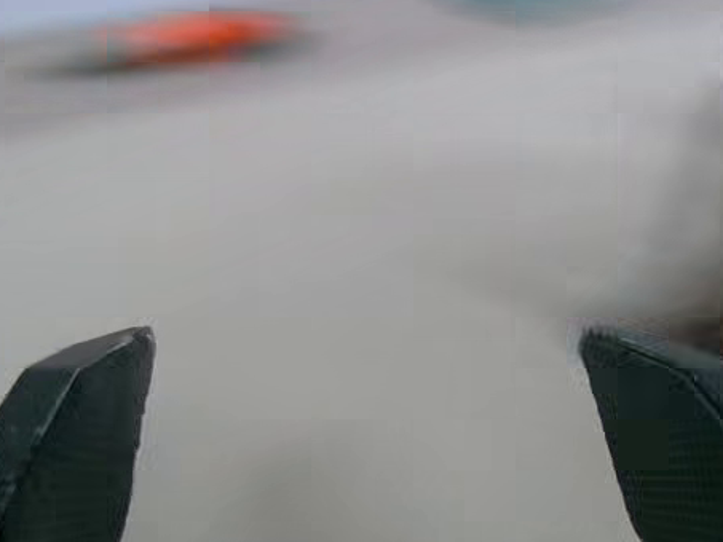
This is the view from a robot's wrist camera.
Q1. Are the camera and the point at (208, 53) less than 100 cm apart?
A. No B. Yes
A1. B.

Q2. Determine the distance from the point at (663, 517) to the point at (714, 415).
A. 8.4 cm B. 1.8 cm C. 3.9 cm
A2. B.

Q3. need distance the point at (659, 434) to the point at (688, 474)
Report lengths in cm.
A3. 0.7 cm

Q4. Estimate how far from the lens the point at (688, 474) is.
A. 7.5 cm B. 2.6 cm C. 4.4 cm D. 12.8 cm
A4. A.

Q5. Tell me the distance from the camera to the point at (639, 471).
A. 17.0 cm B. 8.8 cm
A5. B.

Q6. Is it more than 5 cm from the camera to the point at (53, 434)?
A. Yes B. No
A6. A.

